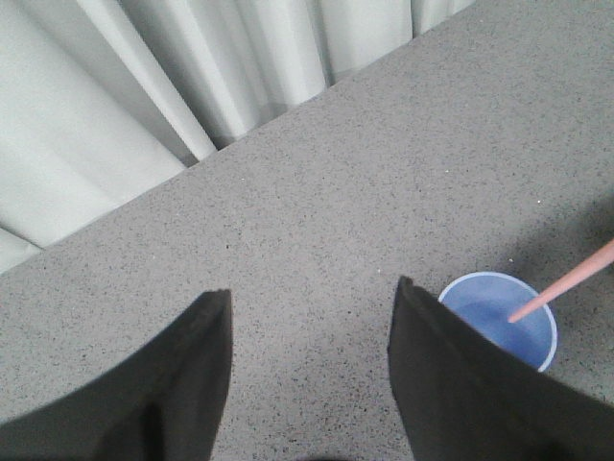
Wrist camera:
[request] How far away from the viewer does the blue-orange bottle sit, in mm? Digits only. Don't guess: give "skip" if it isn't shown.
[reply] skip
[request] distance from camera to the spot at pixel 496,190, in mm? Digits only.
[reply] 491
